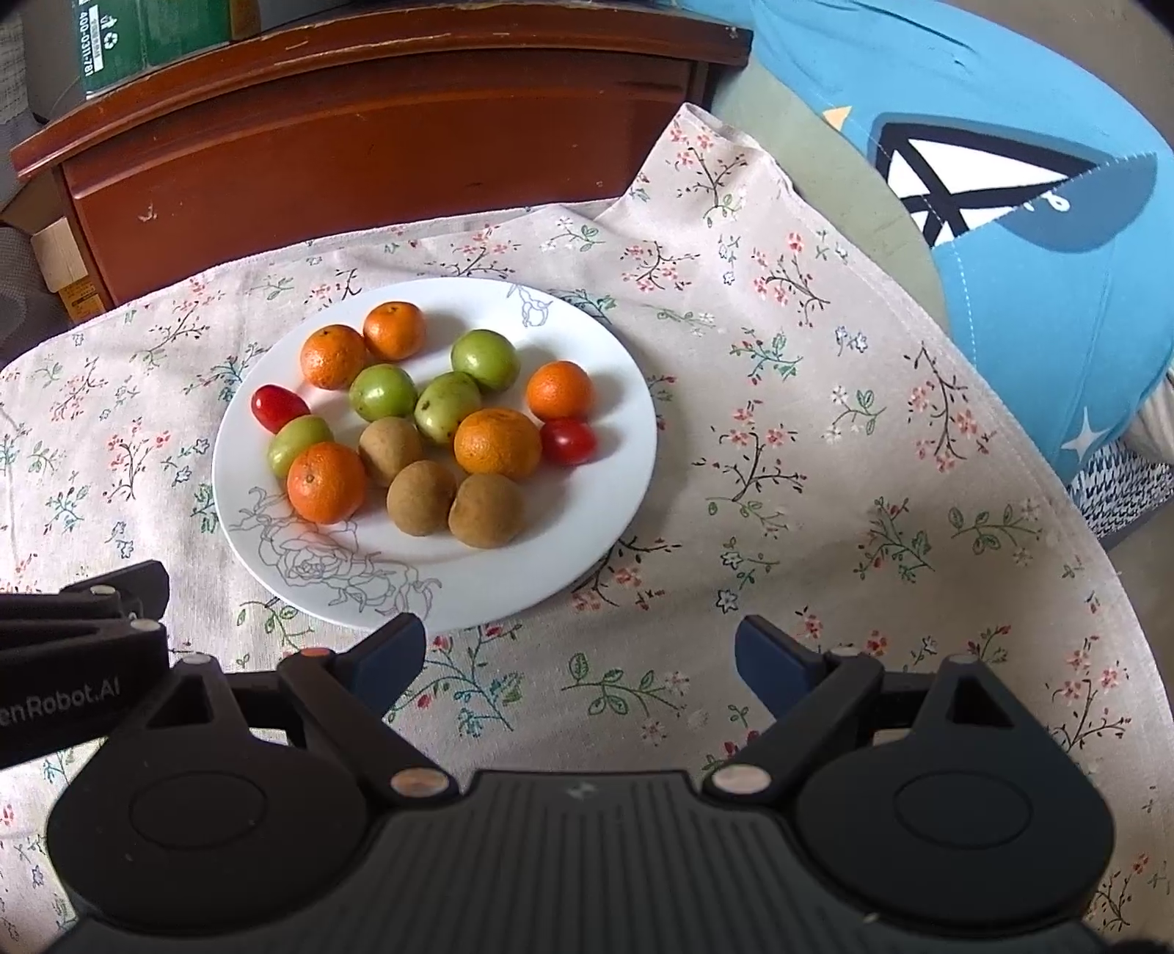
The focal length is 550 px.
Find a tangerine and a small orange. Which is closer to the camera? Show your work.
Tangerine: at (332, 359), depth: about 23.5 cm
Small orange: at (495, 439), depth: about 20.9 cm
Depths: 20.9 < 23.5
Answer: small orange
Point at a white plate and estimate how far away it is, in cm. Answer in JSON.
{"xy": [360, 571], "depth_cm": 19.5}
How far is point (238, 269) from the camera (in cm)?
30.0
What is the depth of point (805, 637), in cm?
20.5
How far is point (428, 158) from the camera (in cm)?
29.6
